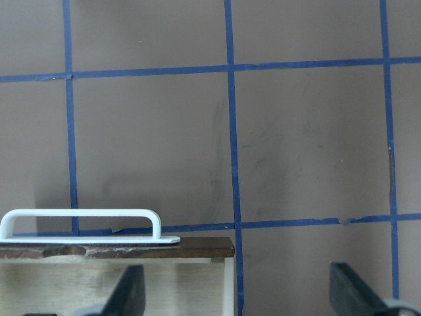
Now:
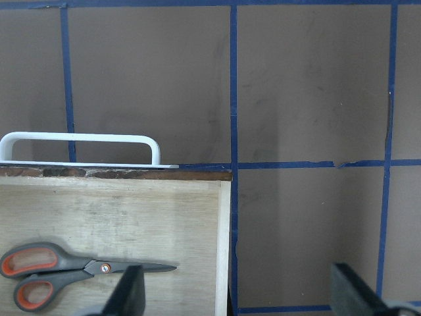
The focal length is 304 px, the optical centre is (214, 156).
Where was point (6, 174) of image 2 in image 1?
[5, 257]
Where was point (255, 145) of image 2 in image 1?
[258, 204]
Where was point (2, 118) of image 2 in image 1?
[7, 185]
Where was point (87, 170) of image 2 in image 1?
[87, 249]
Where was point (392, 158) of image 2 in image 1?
[398, 212]
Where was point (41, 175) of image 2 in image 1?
[41, 256]
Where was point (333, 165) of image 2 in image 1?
[338, 222]
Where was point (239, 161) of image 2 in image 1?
[242, 221]
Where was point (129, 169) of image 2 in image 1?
[130, 247]
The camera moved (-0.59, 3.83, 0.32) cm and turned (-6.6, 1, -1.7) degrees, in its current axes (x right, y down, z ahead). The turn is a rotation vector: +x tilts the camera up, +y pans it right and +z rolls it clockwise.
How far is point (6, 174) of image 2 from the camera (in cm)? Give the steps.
Match in image 1: (5, 257)
Lens distortion: small
Without the rotation = (5, 257) rotated by (6.6, -1, 1.7) degrees = (1, 214)
Disparity in y = 214 - 174 = 40 px
Pixels from centre = 214 - 156 = 58 px
Depth = (focal length * move down - pixels from centre * move ahead) / disparity = (304 * 3.83 - 58 * 0.32) / 40 = (1164.32 - 18.56) / 40 = 1145.76 / 40 = 28.6 cm
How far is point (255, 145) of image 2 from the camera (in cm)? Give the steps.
Match in image 1: (258, 204)
Lens distortion: small
Without the rotation = (258, 204) rotated by (6.6, -1, 1.7) degrees = (251, 170)
Disparity in y = 170 - 145 = 25 px
Pixels from centre = 170 - 156 = 14 px
Depth = (focal length * move down - pixels from centre * move ahead) / disparity = (304 * 3.83 - 14 * 0.32) / 25 = (1164.32 - 4.48) / 25 = 1159.84 / 25 = 46.4 cm
